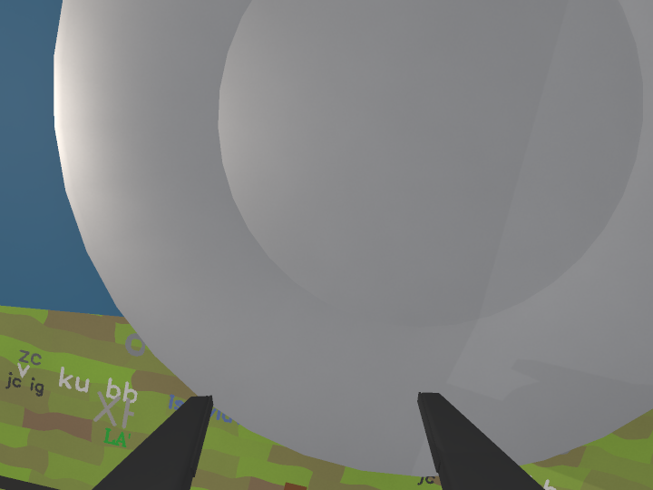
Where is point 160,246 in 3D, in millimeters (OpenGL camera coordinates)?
(-62, -1, -162)

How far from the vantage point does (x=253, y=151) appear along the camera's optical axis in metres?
0.16

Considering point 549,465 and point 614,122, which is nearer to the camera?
point 614,122

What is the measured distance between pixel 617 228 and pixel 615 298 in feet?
0.08

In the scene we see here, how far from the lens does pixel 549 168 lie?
0.522 ft

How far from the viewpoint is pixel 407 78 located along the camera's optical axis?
15.7 cm

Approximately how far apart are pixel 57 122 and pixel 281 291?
100 millimetres

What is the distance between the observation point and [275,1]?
156 millimetres

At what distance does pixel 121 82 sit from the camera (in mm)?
155

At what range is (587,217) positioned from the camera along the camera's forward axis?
0.16 m

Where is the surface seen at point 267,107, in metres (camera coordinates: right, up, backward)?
(-0.022, 0.051, -0.161)

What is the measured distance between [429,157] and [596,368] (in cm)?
9.9

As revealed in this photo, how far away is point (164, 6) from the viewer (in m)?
0.15

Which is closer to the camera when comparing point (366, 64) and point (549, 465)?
point (366, 64)

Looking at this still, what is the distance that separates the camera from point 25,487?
193mm

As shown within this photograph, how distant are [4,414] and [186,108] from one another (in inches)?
6.05
